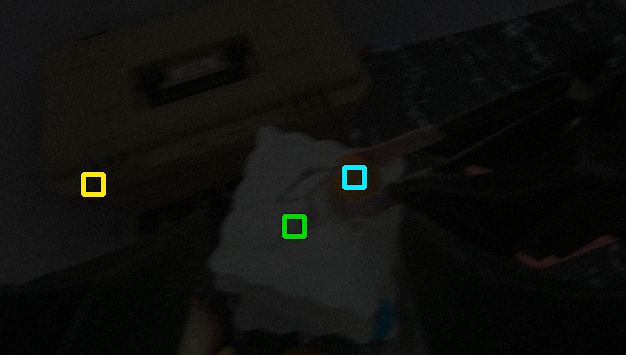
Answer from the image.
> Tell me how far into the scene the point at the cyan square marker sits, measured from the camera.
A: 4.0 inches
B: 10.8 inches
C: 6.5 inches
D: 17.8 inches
B
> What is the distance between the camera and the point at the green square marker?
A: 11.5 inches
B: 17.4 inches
A
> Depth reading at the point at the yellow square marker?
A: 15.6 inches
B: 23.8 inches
A
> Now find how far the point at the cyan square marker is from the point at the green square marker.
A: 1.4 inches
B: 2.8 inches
B
